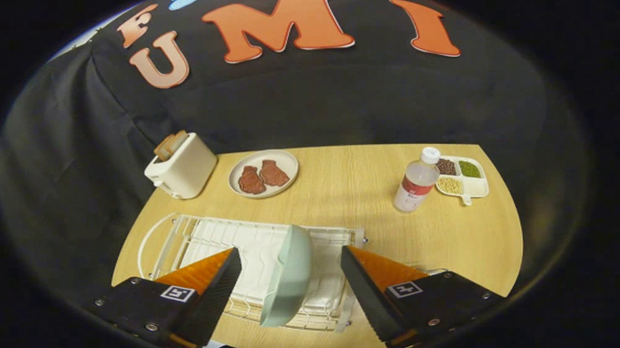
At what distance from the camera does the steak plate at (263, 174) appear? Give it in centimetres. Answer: Roughly 52.1 centimeters.
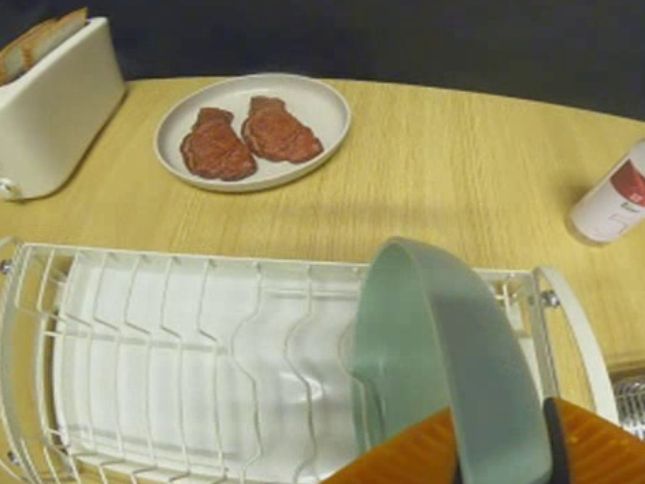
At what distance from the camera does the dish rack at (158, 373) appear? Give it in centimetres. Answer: Roughly 31.6 centimeters.
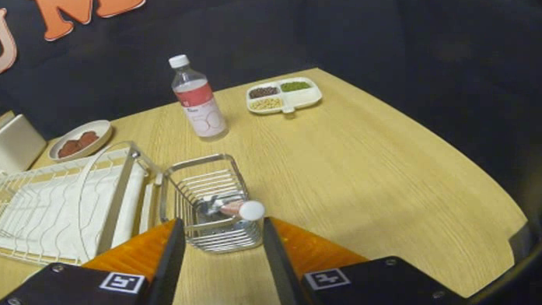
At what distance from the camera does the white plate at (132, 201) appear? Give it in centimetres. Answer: Roughly 31.6 centimeters.
